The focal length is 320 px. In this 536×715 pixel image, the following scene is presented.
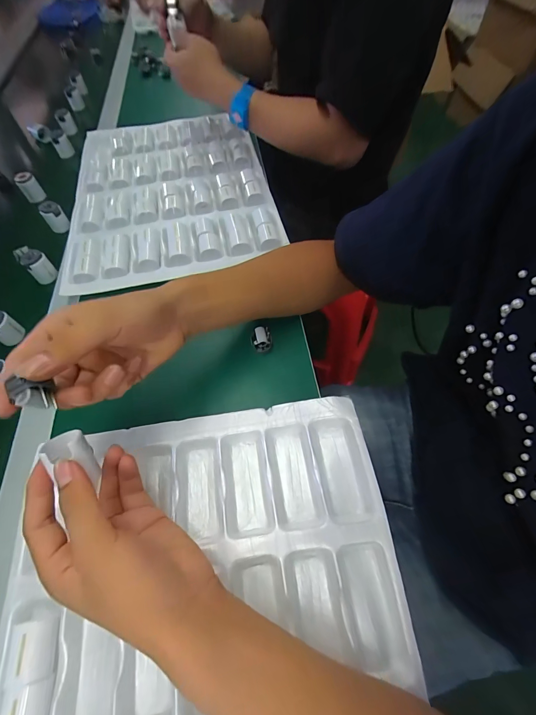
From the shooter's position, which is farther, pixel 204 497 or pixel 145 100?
pixel 145 100

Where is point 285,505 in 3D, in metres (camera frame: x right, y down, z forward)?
(0.016, 0.137, 0.299)

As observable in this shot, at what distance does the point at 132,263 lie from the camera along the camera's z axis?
44.9cm

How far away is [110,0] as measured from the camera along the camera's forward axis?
1011 millimetres

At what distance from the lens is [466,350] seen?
0.323 metres

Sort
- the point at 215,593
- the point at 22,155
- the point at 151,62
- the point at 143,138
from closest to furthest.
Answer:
the point at 215,593 < the point at 143,138 < the point at 151,62 < the point at 22,155

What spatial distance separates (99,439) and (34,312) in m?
1.120

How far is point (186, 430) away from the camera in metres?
0.326

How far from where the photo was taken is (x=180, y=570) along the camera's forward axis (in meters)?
0.210

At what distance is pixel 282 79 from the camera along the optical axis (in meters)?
0.577

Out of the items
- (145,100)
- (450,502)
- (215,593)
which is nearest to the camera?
(215,593)

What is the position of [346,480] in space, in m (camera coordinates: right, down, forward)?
(0.074, 0.117, 0.308)

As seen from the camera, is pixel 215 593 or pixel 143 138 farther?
pixel 143 138

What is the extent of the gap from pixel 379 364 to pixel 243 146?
0.857 m

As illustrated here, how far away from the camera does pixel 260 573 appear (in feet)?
0.899

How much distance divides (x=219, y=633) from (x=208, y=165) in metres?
0.635

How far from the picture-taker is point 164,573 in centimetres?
20.2

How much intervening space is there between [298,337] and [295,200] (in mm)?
319

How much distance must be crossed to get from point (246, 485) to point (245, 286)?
0.198m

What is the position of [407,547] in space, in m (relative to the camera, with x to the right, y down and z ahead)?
(0.181, 0.246, 0.419)

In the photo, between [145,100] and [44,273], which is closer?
[44,273]

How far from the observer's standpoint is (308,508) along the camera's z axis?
295mm

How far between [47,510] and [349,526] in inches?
9.11
